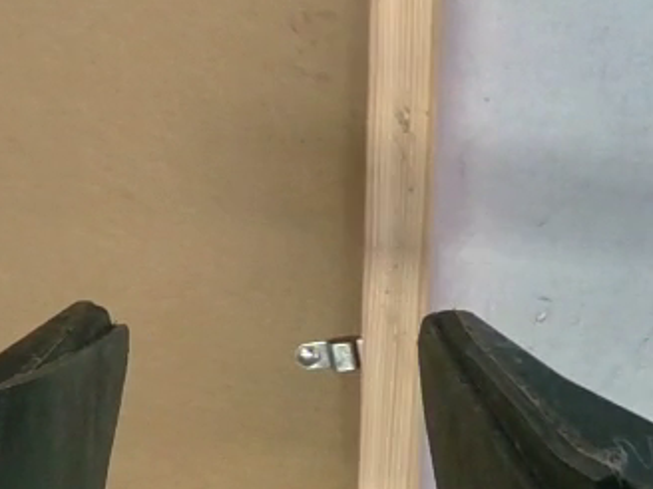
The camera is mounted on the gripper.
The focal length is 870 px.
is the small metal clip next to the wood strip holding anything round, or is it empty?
It isn't holding anything round that I can see; it just lies against the brown board beside the wood.

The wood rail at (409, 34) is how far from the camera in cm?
20.3 centimeters

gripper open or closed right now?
It's open, with a wide gap between the two fingers.

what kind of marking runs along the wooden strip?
straight lengthwise wood grain

